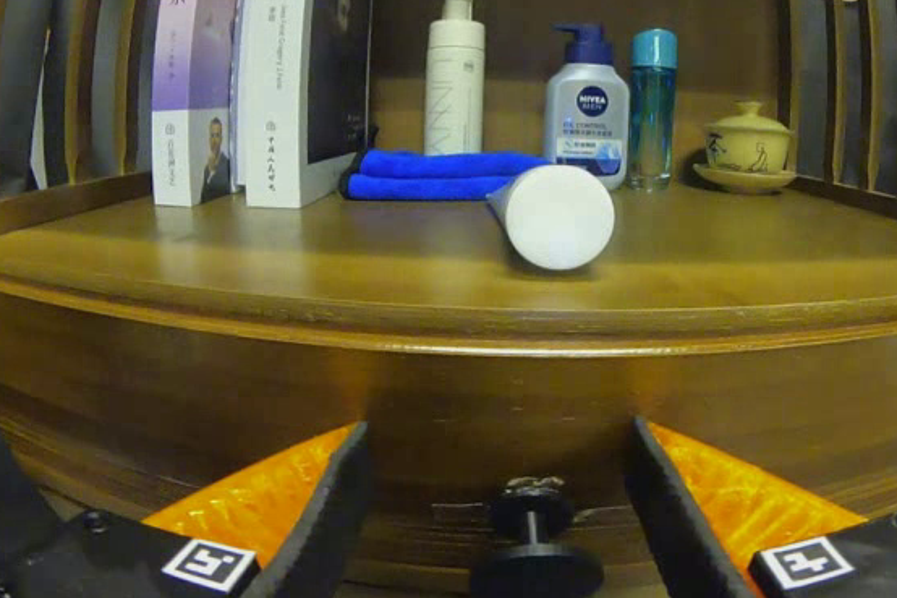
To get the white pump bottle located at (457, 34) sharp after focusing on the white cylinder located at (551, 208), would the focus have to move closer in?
No
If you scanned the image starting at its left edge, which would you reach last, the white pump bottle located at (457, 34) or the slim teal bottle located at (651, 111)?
The slim teal bottle
